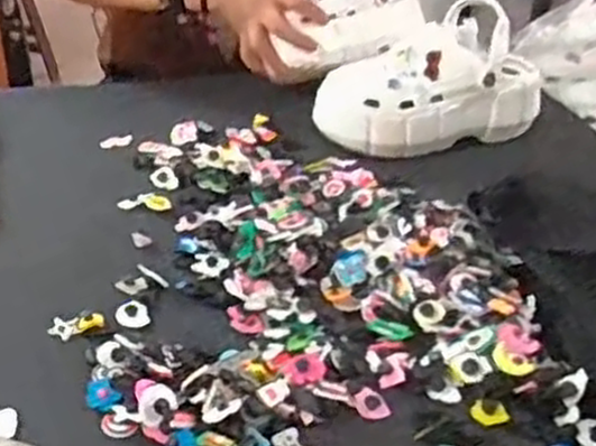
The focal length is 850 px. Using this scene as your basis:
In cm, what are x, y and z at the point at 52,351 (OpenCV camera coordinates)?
(-19.3, 10.0, 64.8)

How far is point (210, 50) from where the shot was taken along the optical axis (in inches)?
52.07

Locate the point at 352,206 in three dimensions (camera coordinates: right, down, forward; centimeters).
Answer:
(5.1, -1.5, 84.9)

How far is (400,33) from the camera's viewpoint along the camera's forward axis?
1.115m

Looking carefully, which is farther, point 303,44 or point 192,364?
point 303,44

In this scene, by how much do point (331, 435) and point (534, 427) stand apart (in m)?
0.142

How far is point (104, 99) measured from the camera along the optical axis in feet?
3.539

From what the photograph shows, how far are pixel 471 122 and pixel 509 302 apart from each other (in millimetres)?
347

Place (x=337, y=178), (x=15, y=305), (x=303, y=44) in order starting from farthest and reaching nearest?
1. (x=303, y=44)
2. (x=337, y=178)
3. (x=15, y=305)

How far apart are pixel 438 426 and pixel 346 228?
0.237m

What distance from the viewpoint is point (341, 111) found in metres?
0.958

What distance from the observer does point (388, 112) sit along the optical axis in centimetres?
94.7

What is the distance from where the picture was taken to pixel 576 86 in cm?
130.2

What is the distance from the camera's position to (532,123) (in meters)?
1.041

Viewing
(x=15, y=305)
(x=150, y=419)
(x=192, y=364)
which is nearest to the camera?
(x=150, y=419)

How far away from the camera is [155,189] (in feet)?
2.848

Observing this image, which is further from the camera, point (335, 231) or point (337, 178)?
point (337, 178)

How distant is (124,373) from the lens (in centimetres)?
60.4

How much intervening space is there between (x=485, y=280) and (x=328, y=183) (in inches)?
8.95

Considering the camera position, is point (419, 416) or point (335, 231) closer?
point (419, 416)

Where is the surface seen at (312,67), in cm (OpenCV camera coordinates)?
(1.4, -18.4, 105.8)

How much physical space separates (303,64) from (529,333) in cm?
49.6

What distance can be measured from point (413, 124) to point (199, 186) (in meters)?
0.244
